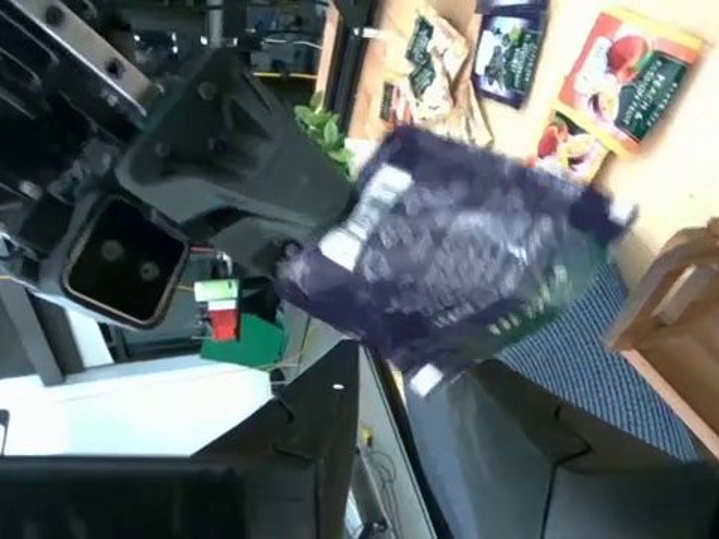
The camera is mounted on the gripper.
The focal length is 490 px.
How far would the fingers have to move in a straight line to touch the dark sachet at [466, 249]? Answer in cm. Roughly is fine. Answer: around 3 centimeters
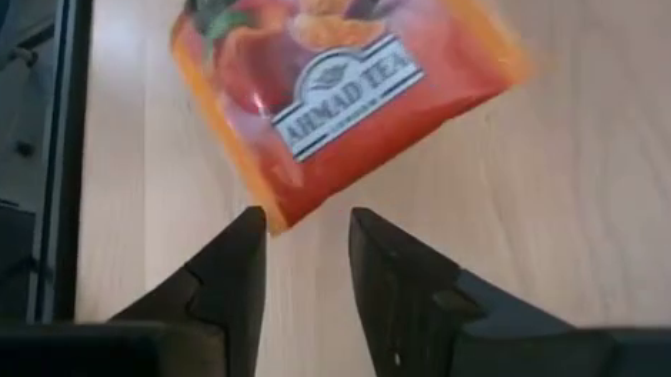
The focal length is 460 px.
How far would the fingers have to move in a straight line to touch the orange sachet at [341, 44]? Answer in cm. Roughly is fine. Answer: around 4 centimeters
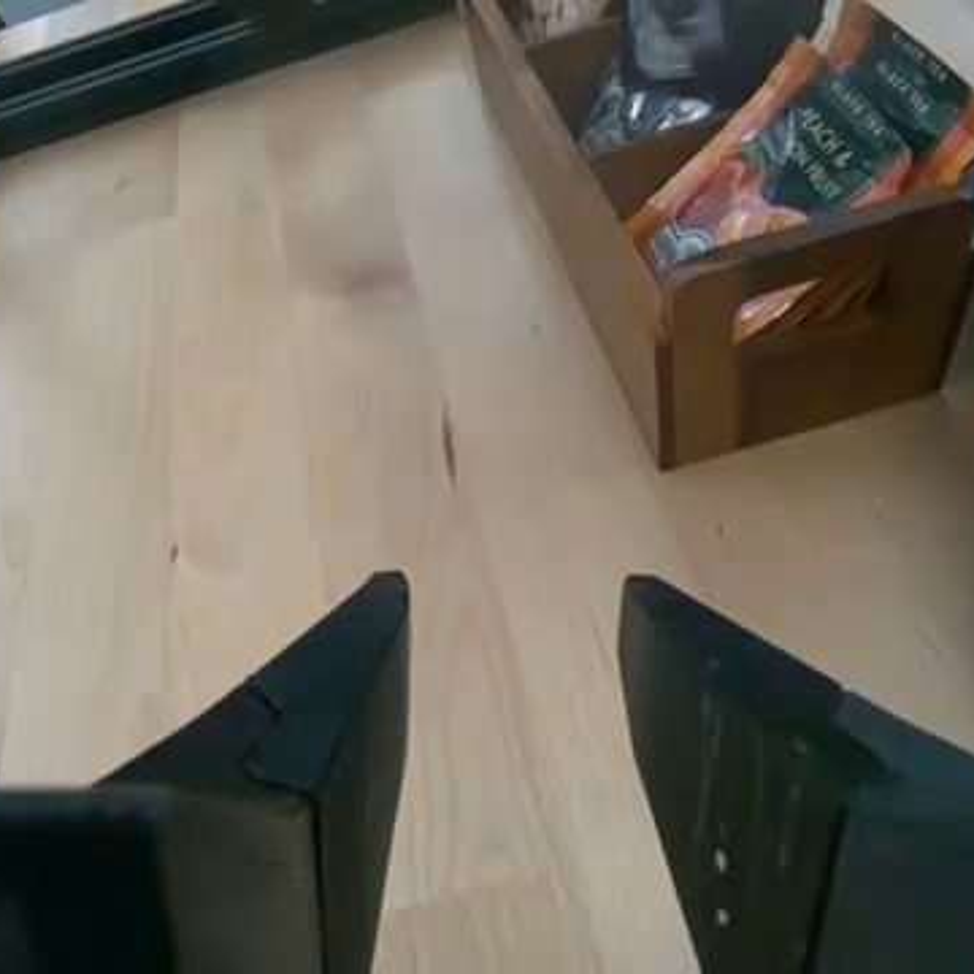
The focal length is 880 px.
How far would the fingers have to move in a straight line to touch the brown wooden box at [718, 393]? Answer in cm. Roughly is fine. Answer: around 14 centimeters
